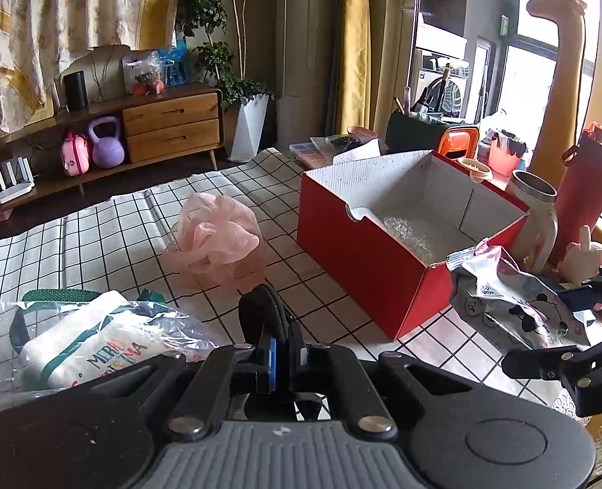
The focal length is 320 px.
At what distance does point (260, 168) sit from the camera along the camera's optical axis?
63.0cm

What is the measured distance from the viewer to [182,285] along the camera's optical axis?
0.367 meters

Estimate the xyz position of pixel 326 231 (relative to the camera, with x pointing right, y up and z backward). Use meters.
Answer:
(0.029, 0.015, -0.380)

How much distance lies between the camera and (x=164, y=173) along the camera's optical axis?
5.303 feet

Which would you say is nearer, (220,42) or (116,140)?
(116,140)

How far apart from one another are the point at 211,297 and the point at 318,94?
1583mm

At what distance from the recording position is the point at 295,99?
5.492 feet

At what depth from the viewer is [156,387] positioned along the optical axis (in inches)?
2.64

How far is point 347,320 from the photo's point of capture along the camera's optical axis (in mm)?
344

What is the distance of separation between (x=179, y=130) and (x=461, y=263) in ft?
5.113

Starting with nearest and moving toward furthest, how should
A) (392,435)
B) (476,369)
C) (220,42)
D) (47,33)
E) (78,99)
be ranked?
1. (392,435)
2. (476,369)
3. (47,33)
4. (78,99)
5. (220,42)

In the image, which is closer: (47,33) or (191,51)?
(47,33)

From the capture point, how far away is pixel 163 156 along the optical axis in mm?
1481

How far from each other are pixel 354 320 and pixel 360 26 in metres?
1.571

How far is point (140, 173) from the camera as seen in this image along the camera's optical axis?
1600 millimetres

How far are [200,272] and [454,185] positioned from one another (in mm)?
413

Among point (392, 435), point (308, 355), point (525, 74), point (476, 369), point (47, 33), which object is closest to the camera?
point (392, 435)

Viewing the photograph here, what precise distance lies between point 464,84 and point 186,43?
1.862 m

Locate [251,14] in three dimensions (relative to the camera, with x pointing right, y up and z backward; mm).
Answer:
(-247, 1263, -1432)

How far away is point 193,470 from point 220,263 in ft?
0.966

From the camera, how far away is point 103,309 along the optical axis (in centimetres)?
22.1

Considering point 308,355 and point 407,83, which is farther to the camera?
point 407,83

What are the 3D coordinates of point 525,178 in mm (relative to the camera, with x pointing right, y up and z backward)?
(371, 110, -430)
